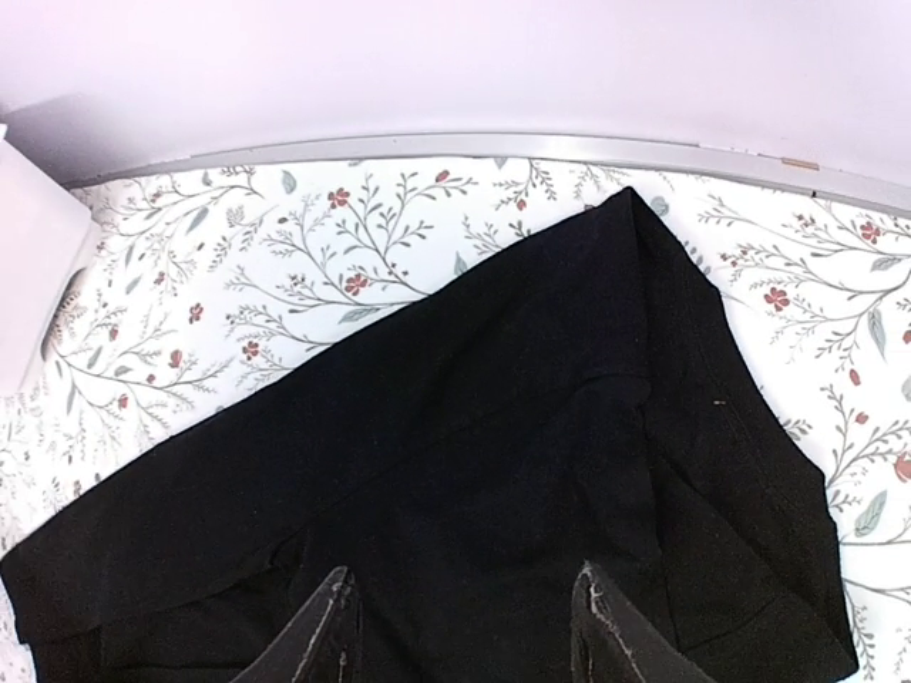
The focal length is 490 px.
Operator: which way to nudge the arm for the black cloth near x=558, y=413, left or right
Robot: Right.
Operator: What distance is the black cloth near x=558, y=413 from the camera at?
Robot: Roughly 244 mm.
